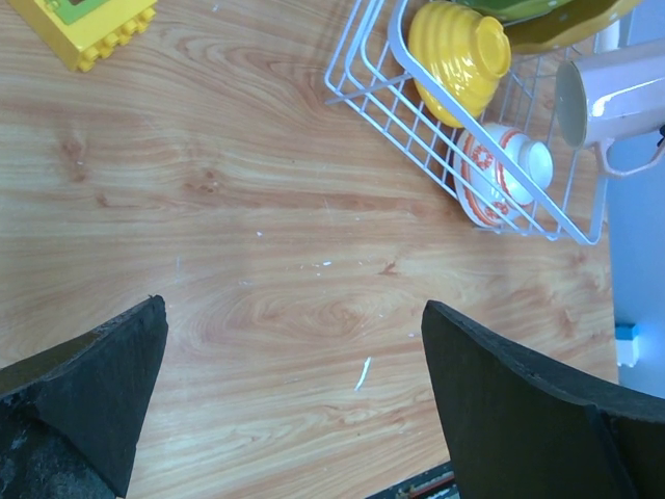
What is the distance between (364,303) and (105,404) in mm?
326

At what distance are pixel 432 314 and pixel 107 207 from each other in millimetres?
227

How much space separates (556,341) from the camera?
24.73 inches

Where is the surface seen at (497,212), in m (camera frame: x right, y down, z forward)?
(0.163, -0.037, 0.461)

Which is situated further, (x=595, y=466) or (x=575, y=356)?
(x=575, y=356)

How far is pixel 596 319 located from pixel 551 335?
14.3 cm

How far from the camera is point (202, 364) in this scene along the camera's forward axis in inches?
12.27

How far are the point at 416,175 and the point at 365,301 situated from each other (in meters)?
0.146

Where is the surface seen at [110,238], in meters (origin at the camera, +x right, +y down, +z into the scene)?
(-0.143, -0.007, 0.277)

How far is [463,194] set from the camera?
1.519 feet

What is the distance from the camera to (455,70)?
421 mm

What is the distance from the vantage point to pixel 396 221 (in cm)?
44.4

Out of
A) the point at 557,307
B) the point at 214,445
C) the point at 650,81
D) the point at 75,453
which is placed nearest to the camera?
the point at 75,453

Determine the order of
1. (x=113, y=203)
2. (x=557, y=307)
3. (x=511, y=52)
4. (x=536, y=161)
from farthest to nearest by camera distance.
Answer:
(x=557, y=307), (x=511, y=52), (x=536, y=161), (x=113, y=203)

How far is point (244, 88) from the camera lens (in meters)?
0.346

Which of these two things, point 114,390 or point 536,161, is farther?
point 536,161

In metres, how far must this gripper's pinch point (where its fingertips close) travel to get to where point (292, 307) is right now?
0.217

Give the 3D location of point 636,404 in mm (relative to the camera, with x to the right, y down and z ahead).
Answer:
(46, 24, 71)

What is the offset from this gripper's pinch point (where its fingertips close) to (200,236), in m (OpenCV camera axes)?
(-0.082, -0.028, 0.168)

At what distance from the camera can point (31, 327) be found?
0.811ft

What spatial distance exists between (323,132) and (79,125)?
0.644ft

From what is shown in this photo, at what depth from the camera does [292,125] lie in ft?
1.223

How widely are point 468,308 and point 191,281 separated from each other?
322 mm

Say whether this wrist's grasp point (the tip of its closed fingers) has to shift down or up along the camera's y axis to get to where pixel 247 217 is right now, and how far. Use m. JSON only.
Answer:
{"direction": "up", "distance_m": 0.043}

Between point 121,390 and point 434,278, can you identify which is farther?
point 434,278

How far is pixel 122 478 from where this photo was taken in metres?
0.107

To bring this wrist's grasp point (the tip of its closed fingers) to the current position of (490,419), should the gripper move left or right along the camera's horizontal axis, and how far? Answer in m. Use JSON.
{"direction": "right", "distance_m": 0.047}
